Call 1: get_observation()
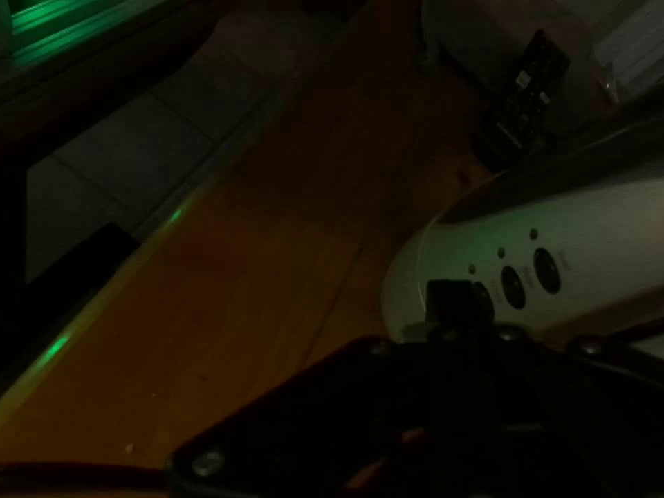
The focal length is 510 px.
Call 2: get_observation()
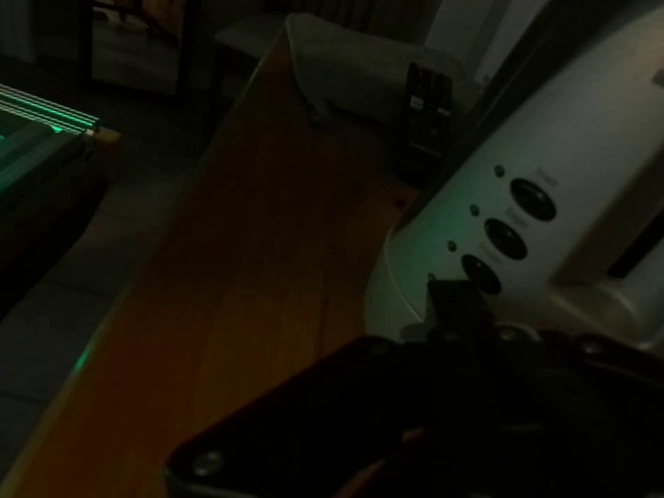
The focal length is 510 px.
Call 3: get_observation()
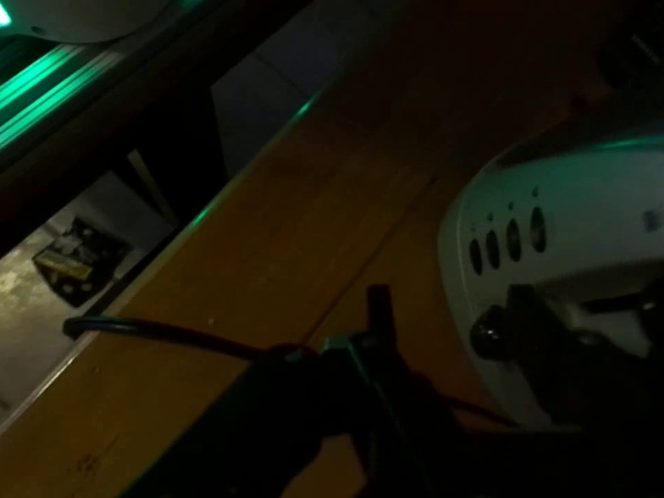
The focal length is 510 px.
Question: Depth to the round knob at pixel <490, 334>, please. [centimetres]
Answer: Approx. 21.3 cm.

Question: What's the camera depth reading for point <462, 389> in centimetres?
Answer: Approx. 27.4 cm.

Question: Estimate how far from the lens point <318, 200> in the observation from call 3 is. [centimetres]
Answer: Approx. 28.2 cm.

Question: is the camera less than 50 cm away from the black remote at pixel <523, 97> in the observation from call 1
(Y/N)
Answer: Y.

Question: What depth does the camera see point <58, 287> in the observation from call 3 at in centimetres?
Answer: Approx. 100.8 cm.

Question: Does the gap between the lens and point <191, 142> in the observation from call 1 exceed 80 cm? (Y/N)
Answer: Y.

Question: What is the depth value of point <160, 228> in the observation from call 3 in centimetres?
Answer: Approx. 104.3 cm.

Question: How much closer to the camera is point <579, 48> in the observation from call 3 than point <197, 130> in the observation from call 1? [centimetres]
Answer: 90.9 cm.

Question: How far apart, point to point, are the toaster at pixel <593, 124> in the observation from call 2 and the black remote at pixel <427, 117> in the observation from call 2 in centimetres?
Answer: Approx. 26.5 cm.

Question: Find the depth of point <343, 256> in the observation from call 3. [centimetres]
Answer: Approx. 27.8 cm.

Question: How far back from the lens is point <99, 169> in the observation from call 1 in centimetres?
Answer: Approx. 106.3 cm.

